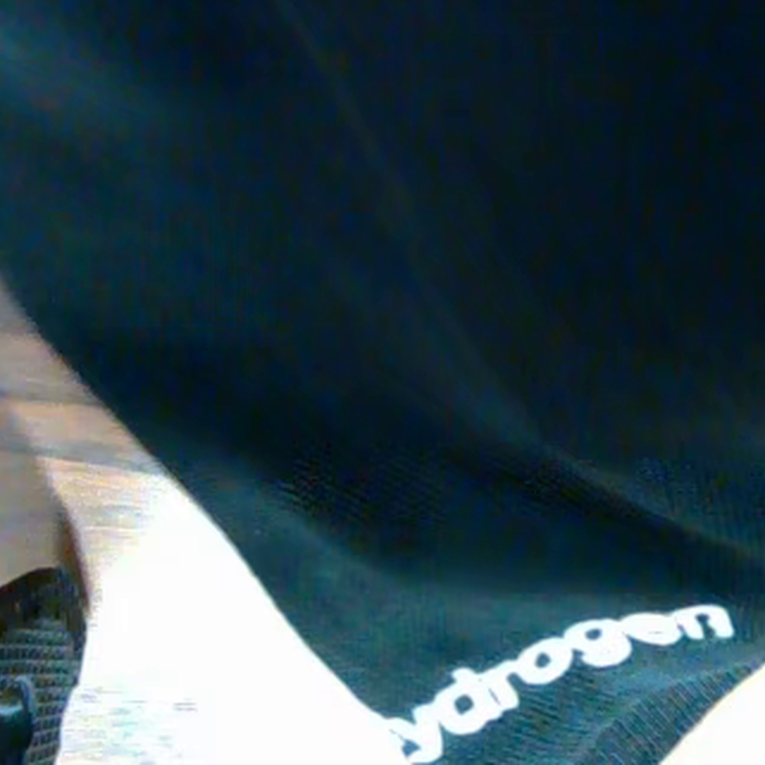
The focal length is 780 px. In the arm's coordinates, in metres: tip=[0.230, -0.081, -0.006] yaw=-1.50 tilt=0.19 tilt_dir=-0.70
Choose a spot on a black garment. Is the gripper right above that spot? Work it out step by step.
Black garment: at (606, 249)
Spot straight below the gripper: (436, 574)
Offset right in the image ≈ 0.020 m
Offset up in the image ≈ 0.044 m
Image right, in the arm's axes = (cos(yaw), sin(yaw)) = (cos(-1.50), sin(-1.50)) = (0.071, -0.997)
Image up, in the arm's axes = (-sin(yaw), cos(yaw)) = (0.997, 0.071)
Move = offset right × image right + offset up × image up = 0.020 × (0.071, -0.997) + 0.044 × (0.997, 0.071) = (0.045, -0.017) m
Goal = tip + move = (0.230, -0.081) + (0.045, -0.017) = (0.275, -0.098) m
Distance to move = √(0.045² + (-0.017)²) = 0.048 m
Lined up (within 0.02 m)? 0.048 ≥ 0.02, so no
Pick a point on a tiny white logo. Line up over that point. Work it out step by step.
Tiny white logo: at (480, 694)
Spot straight below the gripper: (436, 574)
Offset right in the image ≈ 0.007 m
Offset up in the image ≈ -0.019 m
Image right, in the arm's axes = (cos(yaw), sin(yaw)) = (cos(-1.50), sin(-1.50)) = (0.071, -0.997)
Image up, in the arm's axes = (-sin(yaw), cos(yaw)) = (0.997, 0.071)
Move = offset right × image right + offset up × image up = 0.007 × (0.071, -0.997) + (-0.019) × (0.997, 0.071) = (-0.018, -0.008) m
Goal = tip + move = (0.230, -0.081) + (-0.018, -0.008) = (0.212, -0.089) m
Distance to move = √((-0.018)² + (-0.008)²) = 0.01970 m
Lined up to begin with (within 0.02 m)? 0.01970 < 0.02, so yes
